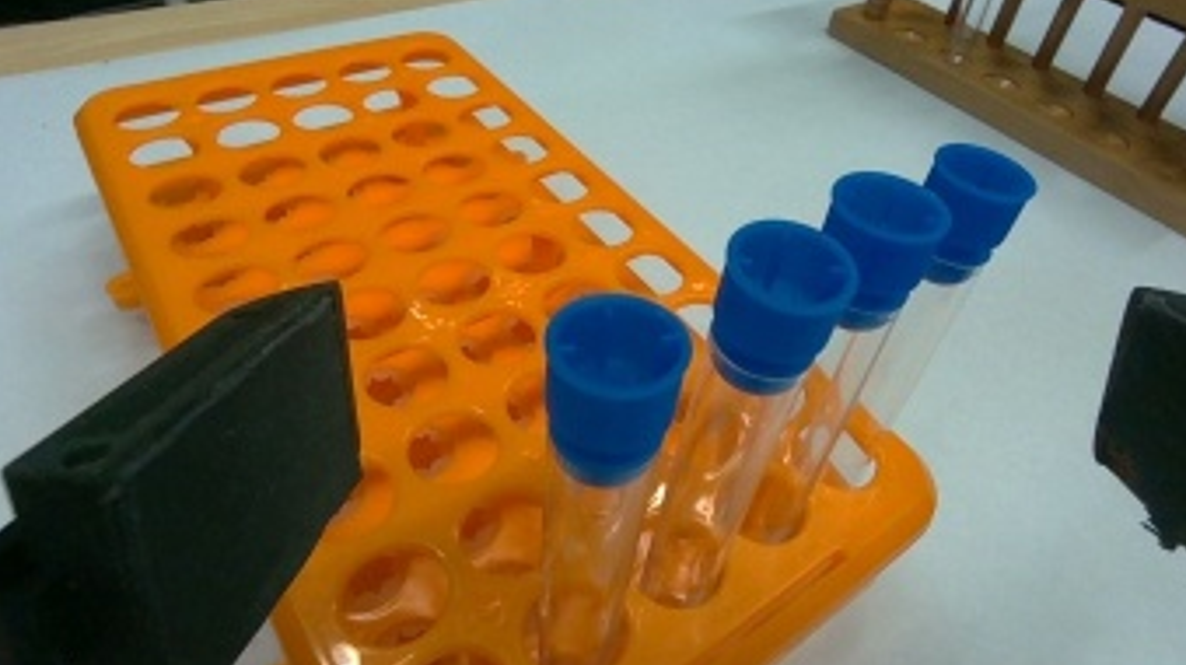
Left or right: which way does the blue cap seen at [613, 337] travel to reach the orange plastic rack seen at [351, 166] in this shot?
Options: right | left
left

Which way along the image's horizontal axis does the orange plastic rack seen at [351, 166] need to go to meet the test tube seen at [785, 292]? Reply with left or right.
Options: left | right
right

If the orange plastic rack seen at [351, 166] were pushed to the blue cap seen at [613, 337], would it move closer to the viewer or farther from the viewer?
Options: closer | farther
closer

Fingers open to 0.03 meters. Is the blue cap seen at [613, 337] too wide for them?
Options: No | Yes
No

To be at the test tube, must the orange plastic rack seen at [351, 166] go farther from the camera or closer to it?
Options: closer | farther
closer

